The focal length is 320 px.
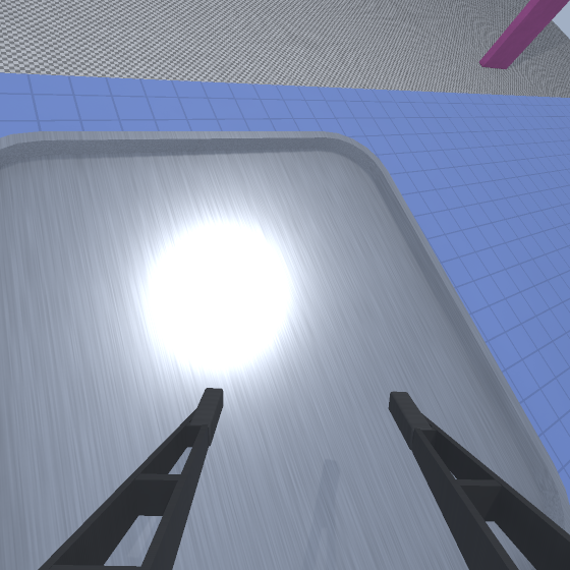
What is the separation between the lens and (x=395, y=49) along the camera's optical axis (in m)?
1.93

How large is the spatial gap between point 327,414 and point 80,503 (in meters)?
0.11

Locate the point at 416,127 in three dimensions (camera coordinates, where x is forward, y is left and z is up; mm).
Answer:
(320, -131, 156)

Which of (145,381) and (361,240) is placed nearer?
(145,381)

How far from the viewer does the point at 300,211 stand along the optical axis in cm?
22.1

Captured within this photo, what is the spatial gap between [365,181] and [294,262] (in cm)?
10.4

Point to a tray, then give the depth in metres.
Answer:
(251, 315), 0.178 metres

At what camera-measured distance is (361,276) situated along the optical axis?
0.703 feet

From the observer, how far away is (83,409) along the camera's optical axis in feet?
0.45

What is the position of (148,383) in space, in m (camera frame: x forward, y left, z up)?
(0.147, 0.063, -0.045)

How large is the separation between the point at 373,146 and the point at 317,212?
108 millimetres

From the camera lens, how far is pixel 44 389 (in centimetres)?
13.4

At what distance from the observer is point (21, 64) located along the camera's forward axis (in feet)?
3.37

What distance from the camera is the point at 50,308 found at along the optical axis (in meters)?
0.15

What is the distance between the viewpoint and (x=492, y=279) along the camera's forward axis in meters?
0.26

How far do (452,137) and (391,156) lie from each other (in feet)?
0.33

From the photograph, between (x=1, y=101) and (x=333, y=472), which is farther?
(x=1, y=101)

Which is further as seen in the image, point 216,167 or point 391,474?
point 216,167
